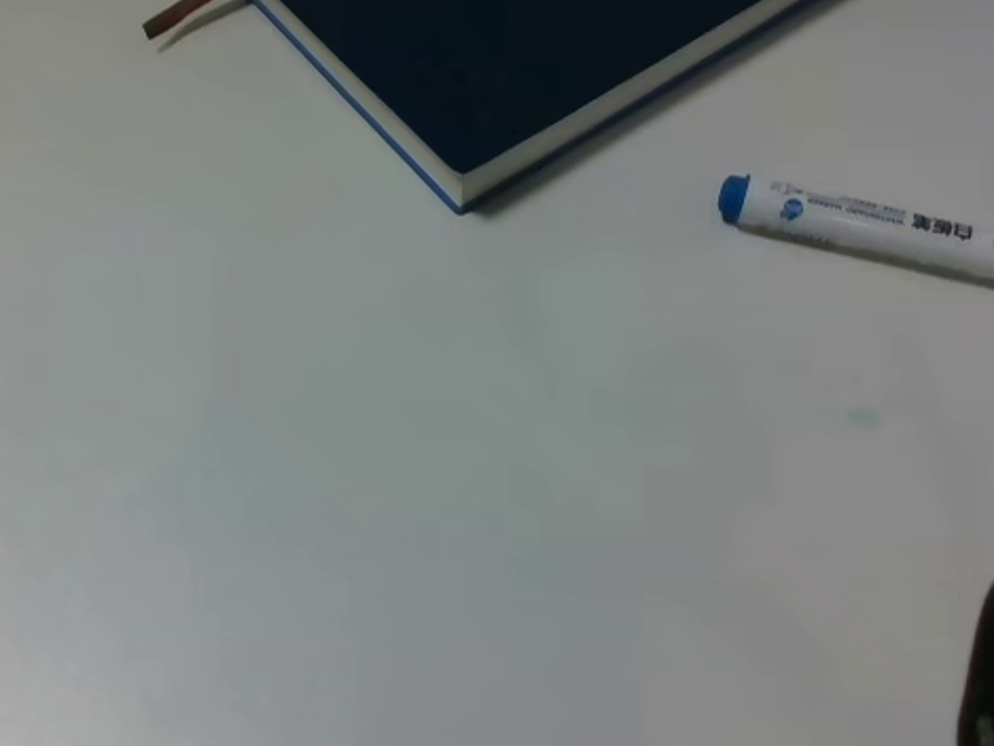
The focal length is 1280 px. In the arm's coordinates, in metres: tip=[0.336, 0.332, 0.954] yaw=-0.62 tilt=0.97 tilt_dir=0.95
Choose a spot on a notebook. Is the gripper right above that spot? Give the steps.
Notebook: at (492, 5)
Spot straight below the gripper: below the picture
Error right in the picture ≈ 0.038 m
Error up in the picture ≈ 0.328 m
Picture right, in the arm's axes = (cos(yaw), sin(yaw)) = (cos(-0.62), sin(-0.62)) = (0.814, -0.581)
Picture up, in the arm's axes = (-sin(yaw), cos(yaw)) = (0.581, 0.814)
Move = error right · picture right + error up · picture up = 0.038 · (0.814, -0.581) + 0.328 · (0.581, 0.814) = (0.221, 0.245) m
Goal = tip + move = (0.336, 0.332) + (0.221, 0.245) = (0.557, 0.577) m
Length of the move = √(0.221² + 0.245²) = 0.330 m
Lined up (within 0.02 m)? 0.330 ≥ 0.02, so no
